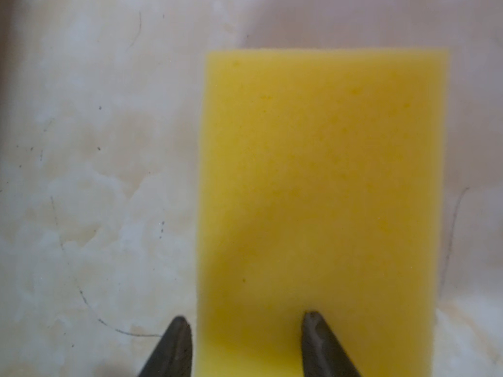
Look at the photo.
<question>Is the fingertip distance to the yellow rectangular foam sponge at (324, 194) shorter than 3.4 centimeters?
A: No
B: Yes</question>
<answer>A</answer>
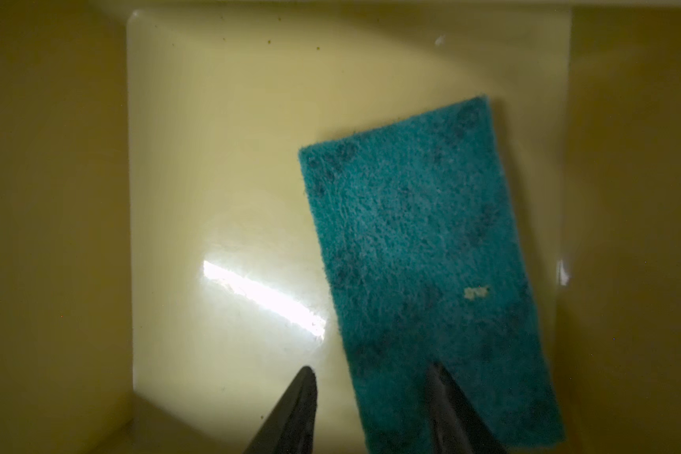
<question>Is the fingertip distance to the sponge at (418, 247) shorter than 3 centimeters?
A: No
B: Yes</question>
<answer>A</answer>
